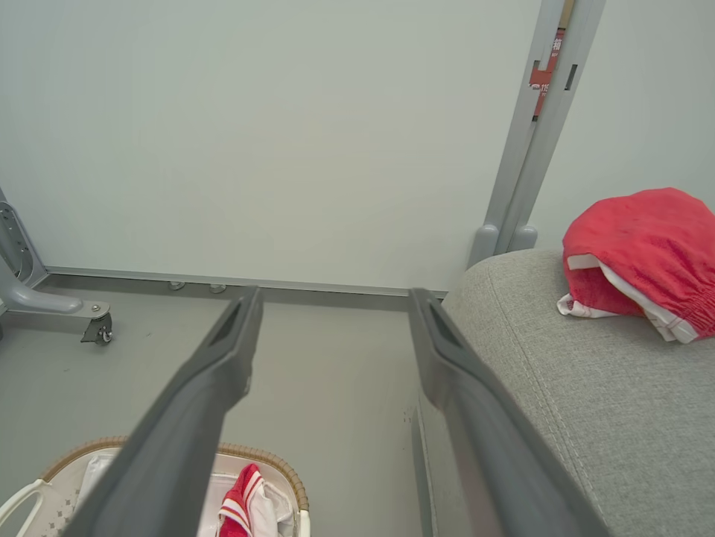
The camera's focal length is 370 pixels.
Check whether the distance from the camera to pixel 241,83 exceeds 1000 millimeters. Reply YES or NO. NO
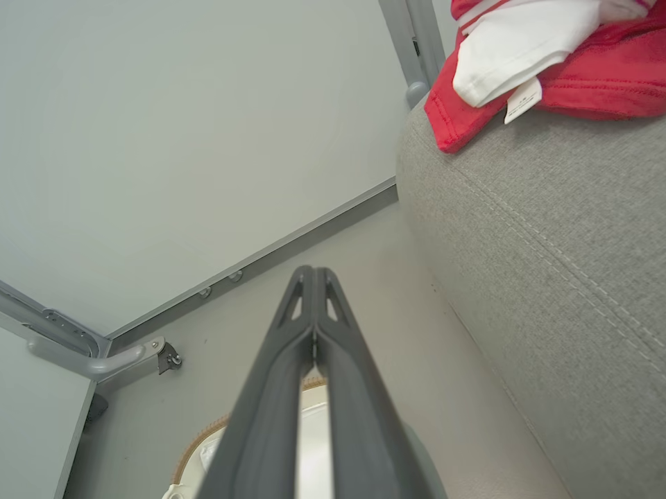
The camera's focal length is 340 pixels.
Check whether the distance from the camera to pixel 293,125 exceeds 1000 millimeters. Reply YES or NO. NO
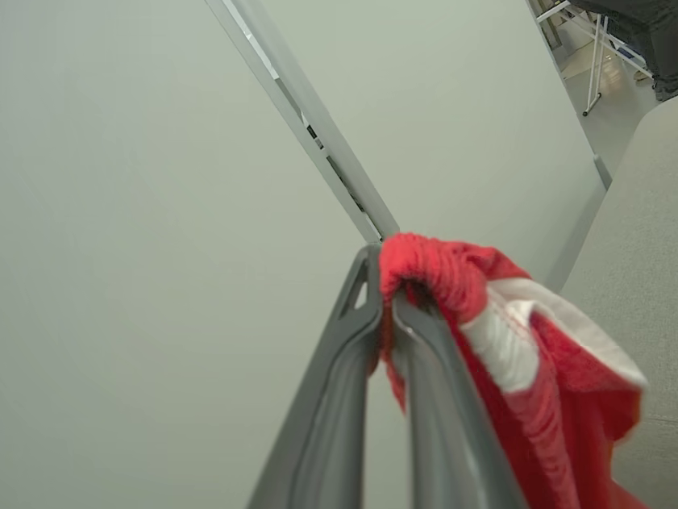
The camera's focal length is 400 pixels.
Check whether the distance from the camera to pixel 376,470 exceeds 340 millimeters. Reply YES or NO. YES
